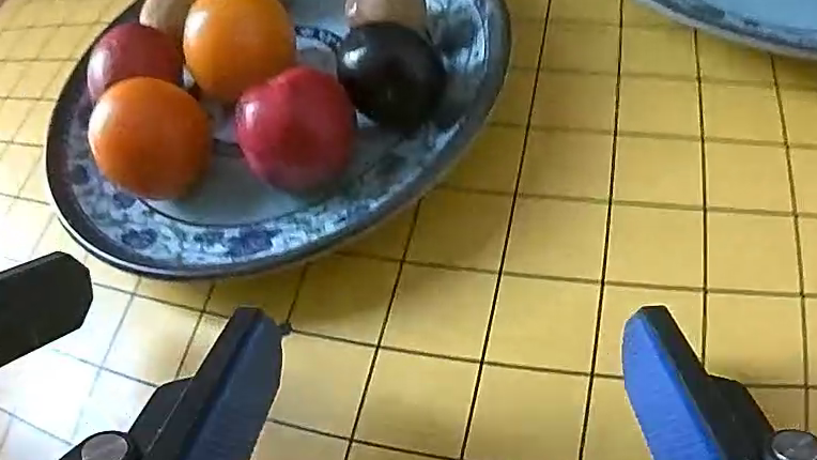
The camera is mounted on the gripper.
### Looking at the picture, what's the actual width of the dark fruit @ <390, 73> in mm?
approximately 29 mm

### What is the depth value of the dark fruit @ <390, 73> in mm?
approximately 162 mm

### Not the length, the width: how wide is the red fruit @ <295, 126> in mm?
approximately 29 mm

